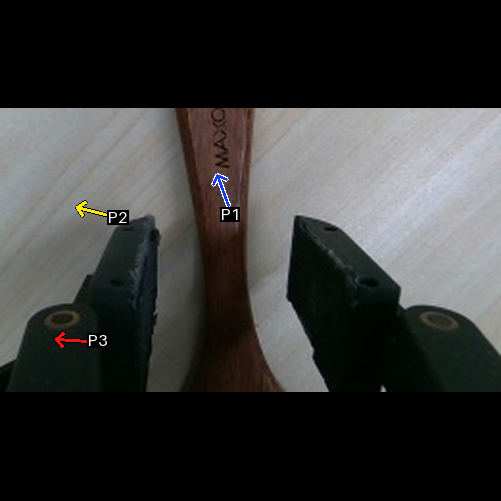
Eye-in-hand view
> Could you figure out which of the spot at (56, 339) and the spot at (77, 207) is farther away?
the spot at (77, 207)
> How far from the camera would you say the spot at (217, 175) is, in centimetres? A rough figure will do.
11 cm
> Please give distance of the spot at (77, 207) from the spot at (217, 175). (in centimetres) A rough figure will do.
4 cm
